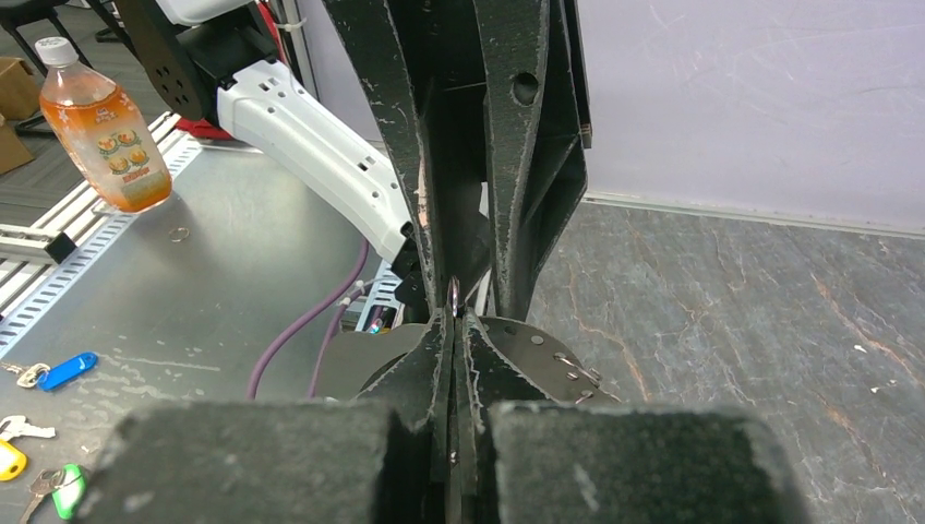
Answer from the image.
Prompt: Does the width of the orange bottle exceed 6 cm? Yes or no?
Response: yes

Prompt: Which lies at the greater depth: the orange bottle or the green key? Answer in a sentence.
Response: Comparing the orange bottle with the green key, the object at greater depth is the orange bottle.

